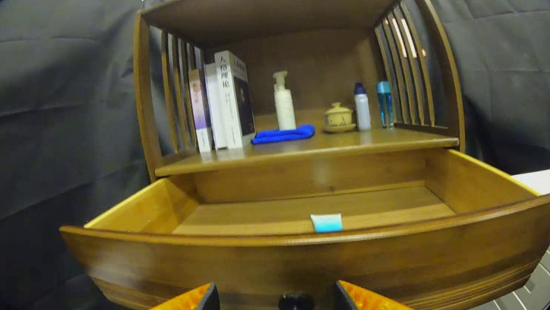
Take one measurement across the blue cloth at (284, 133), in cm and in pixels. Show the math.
True size ≈ 14.3 cm
Endpoints: (253, 138), (313, 130)
Apparent size = √((313 - 253)² + (138 - 130)²) = 61 px
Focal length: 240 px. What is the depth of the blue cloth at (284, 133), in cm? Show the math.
Distance = focal length · true size / apparent size = 240 · 14.3 / 61 = 56.3 cm
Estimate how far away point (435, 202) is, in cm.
36.4
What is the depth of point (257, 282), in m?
0.152
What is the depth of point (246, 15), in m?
0.434
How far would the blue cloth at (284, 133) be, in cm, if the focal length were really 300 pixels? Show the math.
Distance = focal length · true size / apparent size = 300 · 14.3 / 61 = 70.3 cm
